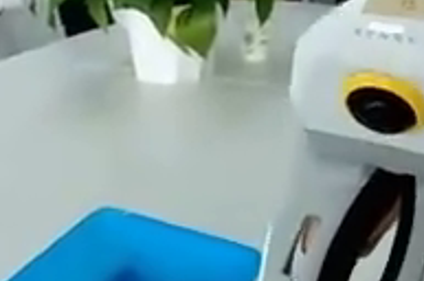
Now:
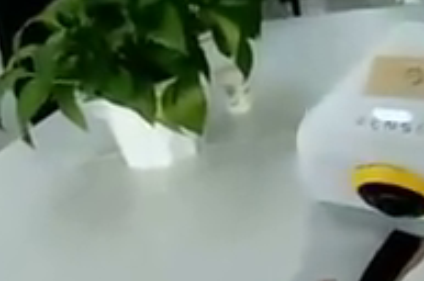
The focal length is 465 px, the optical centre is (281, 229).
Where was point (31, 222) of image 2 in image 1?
[34, 103]
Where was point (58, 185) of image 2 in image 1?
[69, 82]
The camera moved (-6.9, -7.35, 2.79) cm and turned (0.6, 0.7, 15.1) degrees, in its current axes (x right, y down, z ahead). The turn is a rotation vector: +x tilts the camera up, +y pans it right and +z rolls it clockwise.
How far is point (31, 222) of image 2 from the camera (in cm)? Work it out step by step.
Match in image 1: (34, 103)
Lens distortion: too large to triangulate
Depth by eye: about 60.5 cm
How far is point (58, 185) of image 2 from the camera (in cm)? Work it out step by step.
Match in image 1: (69, 82)
Lens distortion: too large to triangulate
Depth by eye: about 70.2 cm
